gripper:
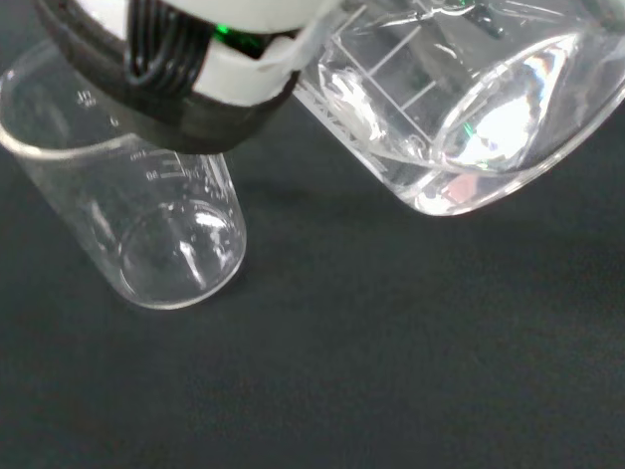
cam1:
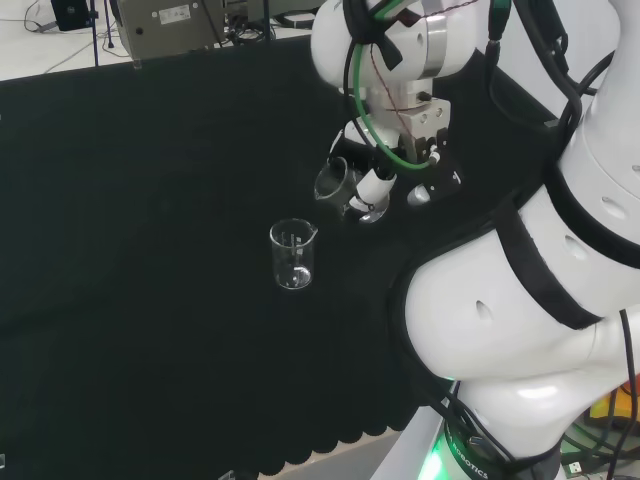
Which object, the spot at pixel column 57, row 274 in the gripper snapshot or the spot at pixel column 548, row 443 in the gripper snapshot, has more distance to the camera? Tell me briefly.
The spot at pixel column 57, row 274 in the gripper snapshot sits farther back.

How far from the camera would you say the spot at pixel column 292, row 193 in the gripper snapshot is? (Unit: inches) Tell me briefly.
That's 11.5 inches.

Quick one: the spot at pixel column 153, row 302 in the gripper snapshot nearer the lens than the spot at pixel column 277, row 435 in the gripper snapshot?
No.

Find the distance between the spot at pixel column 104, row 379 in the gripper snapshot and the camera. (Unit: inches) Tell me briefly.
Approximately 9.6 inches.

